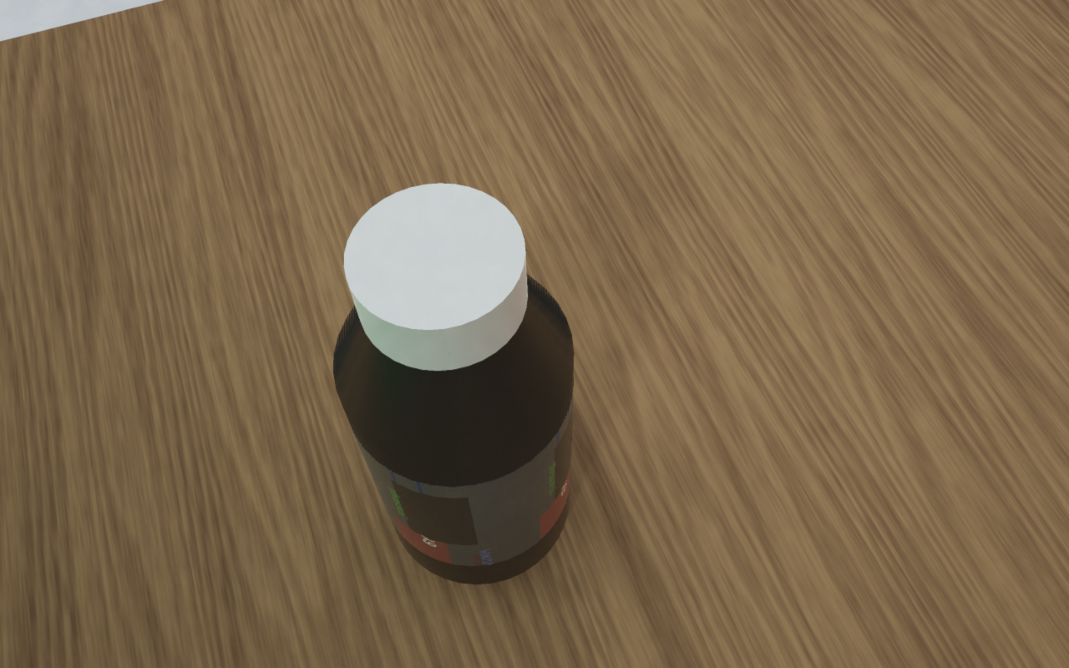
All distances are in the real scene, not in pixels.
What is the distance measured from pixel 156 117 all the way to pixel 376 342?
206 millimetres

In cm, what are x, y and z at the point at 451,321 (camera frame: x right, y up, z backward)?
(-1.3, 0.2, -14.6)

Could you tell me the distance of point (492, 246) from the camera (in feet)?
0.505

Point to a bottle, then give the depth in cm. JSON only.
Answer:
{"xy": [458, 382], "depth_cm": 16.0}

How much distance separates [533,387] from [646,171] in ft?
0.497

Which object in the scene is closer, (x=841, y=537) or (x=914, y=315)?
(x=841, y=537)

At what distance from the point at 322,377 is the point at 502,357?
0.116 meters

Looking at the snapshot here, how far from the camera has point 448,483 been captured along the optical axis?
0.580ft

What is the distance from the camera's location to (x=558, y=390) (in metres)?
0.174

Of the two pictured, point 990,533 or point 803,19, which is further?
point 803,19

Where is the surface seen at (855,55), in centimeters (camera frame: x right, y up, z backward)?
(11.3, 9.8, -32.8)

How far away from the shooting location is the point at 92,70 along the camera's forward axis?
0.332 metres

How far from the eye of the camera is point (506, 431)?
0.168 m

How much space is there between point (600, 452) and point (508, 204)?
9.0 centimetres

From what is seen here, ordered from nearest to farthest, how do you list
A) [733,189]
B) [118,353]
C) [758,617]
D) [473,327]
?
[473,327] → [758,617] → [118,353] → [733,189]

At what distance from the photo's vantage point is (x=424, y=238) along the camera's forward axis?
6.11 inches

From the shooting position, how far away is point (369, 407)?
16.9cm

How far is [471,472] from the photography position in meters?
0.173
